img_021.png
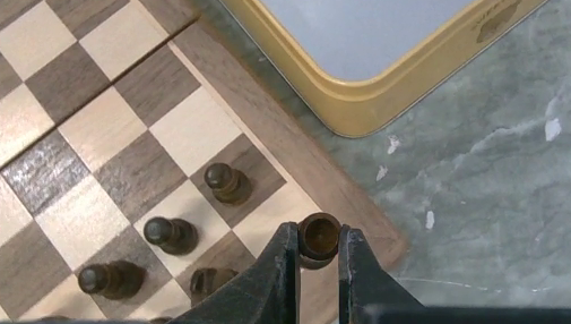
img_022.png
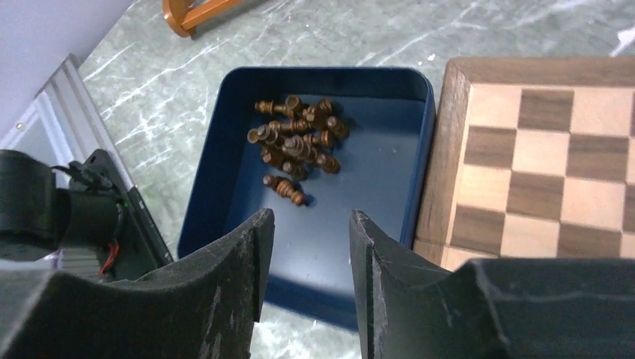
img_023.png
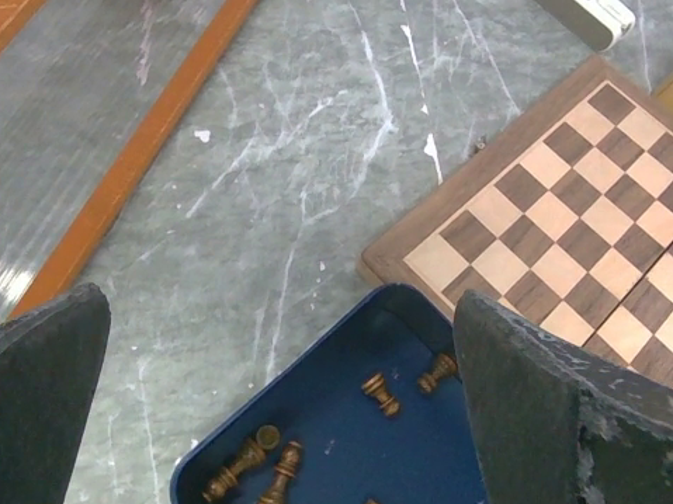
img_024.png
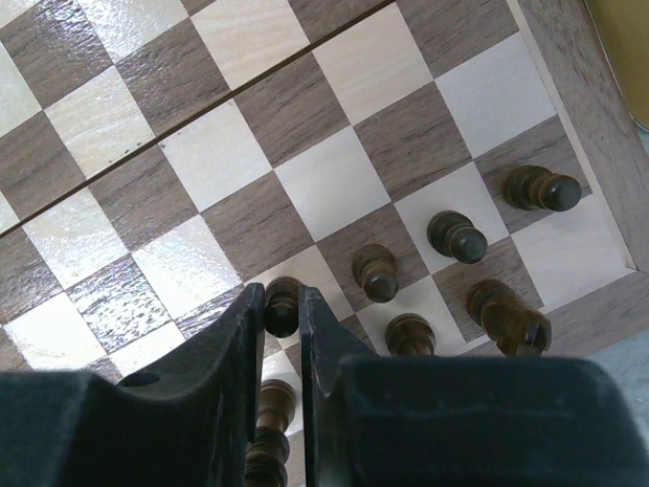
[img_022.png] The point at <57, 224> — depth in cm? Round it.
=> 30 cm
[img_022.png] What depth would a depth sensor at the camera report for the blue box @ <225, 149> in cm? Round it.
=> 31 cm
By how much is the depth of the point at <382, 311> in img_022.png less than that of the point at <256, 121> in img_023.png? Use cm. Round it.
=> 39 cm
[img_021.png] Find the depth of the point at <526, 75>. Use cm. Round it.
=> 24 cm
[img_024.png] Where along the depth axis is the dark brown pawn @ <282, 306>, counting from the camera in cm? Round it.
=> 14 cm
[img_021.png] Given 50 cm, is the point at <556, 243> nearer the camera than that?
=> yes
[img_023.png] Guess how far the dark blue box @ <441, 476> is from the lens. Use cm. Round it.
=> 39 cm
